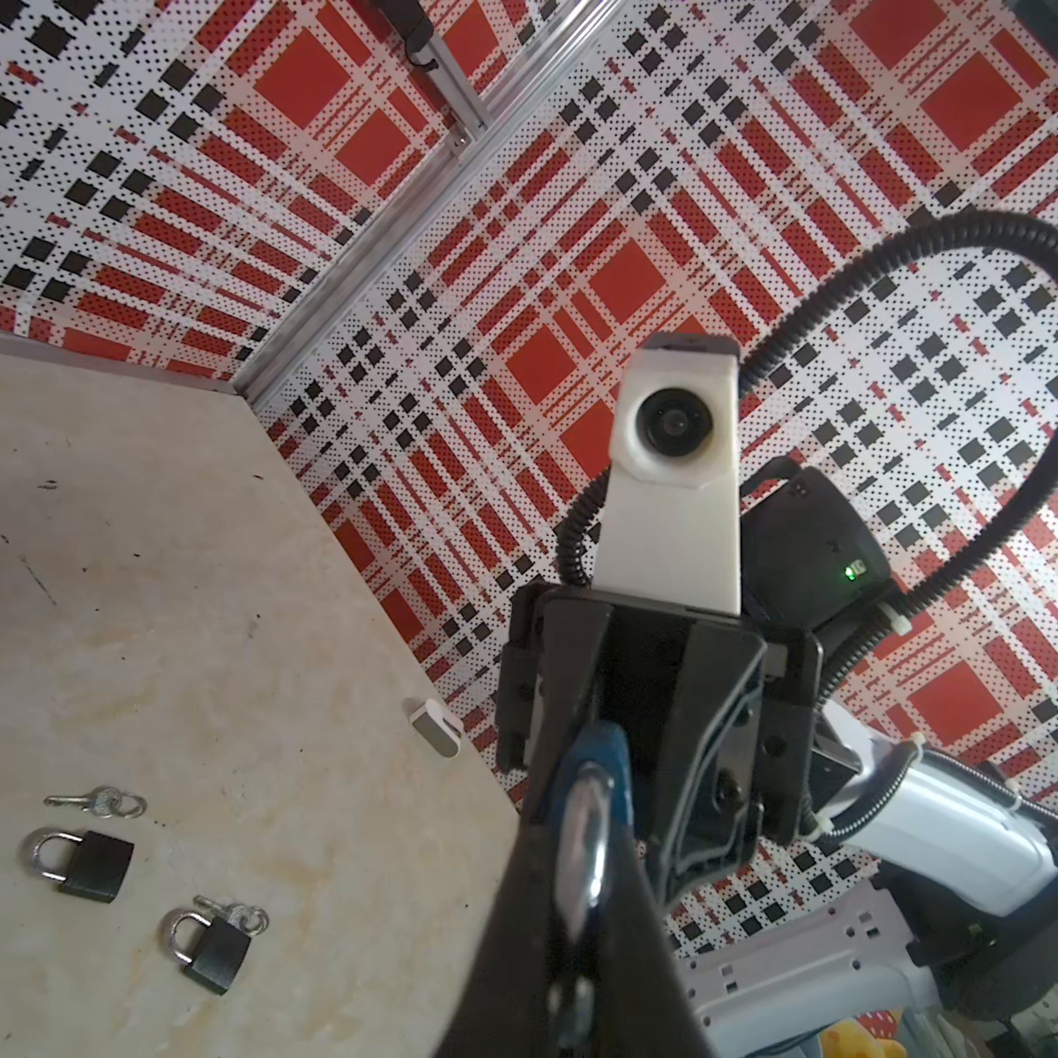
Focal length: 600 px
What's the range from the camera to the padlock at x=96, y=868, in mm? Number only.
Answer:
350
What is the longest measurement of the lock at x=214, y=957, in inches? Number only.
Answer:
2.0
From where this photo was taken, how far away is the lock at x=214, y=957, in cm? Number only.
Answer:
36.9
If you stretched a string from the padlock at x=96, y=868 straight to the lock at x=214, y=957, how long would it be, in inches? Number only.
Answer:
3.4
